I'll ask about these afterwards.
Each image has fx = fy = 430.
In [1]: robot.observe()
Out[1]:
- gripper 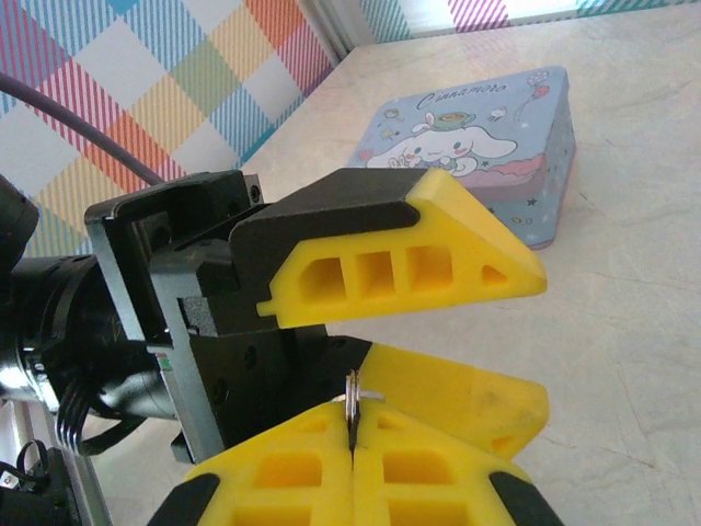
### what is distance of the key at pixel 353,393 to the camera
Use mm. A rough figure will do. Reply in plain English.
The depth is 88 mm.

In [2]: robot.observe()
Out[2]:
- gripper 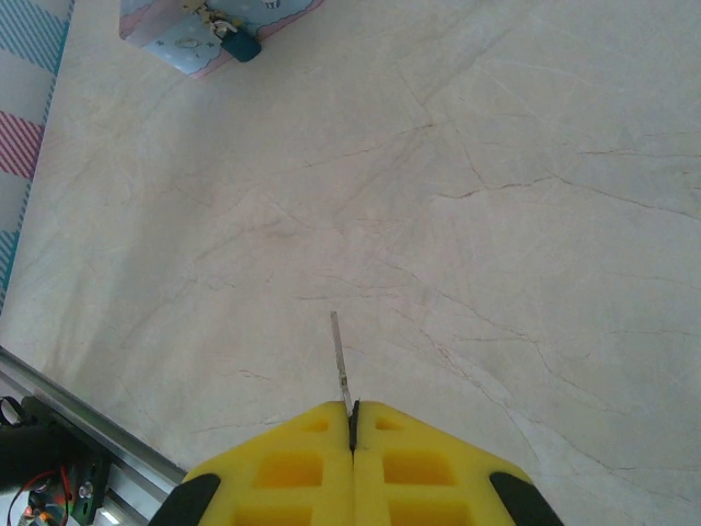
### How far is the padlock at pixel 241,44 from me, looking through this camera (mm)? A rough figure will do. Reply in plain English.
I'd estimate 366 mm.

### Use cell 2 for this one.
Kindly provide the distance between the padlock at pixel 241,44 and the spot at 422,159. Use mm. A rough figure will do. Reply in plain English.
207 mm or so.

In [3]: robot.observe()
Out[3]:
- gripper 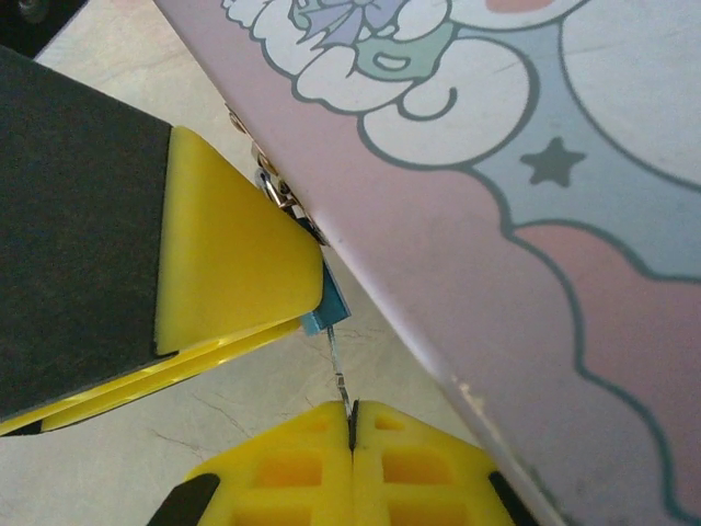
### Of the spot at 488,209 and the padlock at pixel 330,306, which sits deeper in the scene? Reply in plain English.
The padlock at pixel 330,306 is farther.

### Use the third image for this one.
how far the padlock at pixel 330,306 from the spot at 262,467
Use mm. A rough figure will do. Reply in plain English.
About 34 mm apart.

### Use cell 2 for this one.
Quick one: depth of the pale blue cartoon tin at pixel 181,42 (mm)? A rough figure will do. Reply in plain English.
372 mm.

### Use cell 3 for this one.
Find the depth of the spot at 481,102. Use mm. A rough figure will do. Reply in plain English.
Roughly 53 mm from the viewpoint.

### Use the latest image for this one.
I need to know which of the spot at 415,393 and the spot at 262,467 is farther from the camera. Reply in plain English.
My answer is the spot at 415,393.

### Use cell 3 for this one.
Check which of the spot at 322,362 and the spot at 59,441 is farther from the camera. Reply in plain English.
The spot at 59,441 is the more distant one.

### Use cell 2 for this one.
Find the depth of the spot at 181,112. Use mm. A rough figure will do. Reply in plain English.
Estimated at 432 mm.

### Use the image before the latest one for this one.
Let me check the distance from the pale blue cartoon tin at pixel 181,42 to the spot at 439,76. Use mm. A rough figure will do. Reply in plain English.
The distance is about 238 mm.

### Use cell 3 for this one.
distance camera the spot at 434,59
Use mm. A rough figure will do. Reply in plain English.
Looks like 59 mm.

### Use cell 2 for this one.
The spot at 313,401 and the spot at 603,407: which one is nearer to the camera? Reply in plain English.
The spot at 603,407 is nearer the lens.

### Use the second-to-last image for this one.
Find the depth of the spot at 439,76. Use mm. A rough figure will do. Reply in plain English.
Roughly 271 mm from the viewpoint.

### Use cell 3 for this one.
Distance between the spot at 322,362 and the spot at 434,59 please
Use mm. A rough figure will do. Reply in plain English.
Somewhere around 107 mm.

